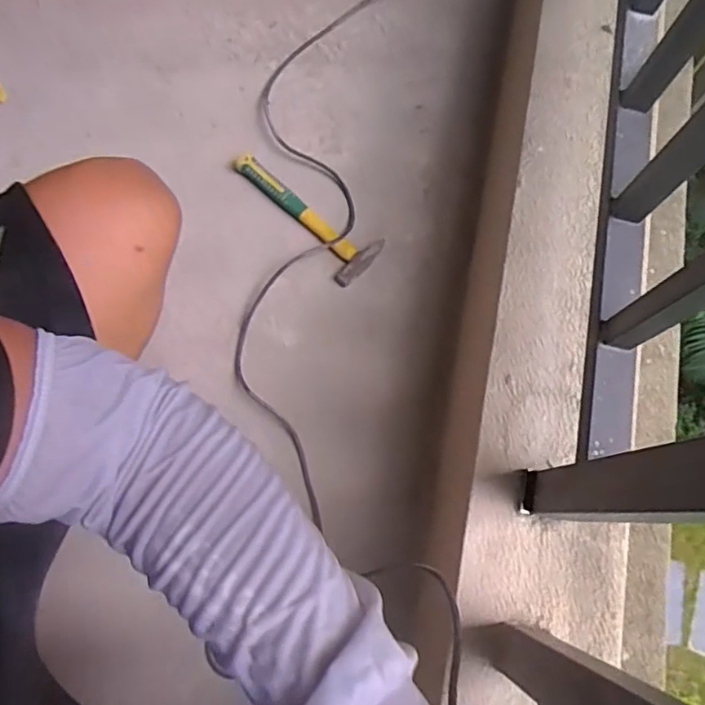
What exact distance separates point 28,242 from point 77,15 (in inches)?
30.91

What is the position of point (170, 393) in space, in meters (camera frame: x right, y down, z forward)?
(-0.099, 0.023, 0.310)

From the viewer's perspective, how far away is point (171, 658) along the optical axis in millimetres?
724

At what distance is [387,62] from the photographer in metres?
1.007

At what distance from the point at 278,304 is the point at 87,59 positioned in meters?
0.549

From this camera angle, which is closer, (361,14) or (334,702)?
(334,702)

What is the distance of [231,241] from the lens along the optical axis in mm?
907

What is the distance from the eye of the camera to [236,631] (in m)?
0.261

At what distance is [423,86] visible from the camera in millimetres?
990

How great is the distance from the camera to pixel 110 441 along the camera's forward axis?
267 mm

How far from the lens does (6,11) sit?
3.319 ft

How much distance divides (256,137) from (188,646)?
779 millimetres

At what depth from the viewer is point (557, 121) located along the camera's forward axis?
2.365ft

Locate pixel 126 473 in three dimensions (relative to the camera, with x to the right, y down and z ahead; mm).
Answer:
(-112, 60, 280)

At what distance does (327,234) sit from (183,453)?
2.114 ft

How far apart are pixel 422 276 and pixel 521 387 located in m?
0.319

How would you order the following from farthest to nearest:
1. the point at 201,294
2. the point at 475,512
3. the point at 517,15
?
the point at 517,15, the point at 201,294, the point at 475,512

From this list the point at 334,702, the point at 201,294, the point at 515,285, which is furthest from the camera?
the point at 201,294

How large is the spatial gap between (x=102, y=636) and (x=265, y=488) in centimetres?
59.3

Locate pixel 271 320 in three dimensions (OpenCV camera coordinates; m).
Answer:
(-0.123, -0.049, 0.857)

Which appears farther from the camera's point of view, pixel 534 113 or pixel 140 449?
pixel 534 113

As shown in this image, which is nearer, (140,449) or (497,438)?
(140,449)

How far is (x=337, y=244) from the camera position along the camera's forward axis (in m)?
0.875
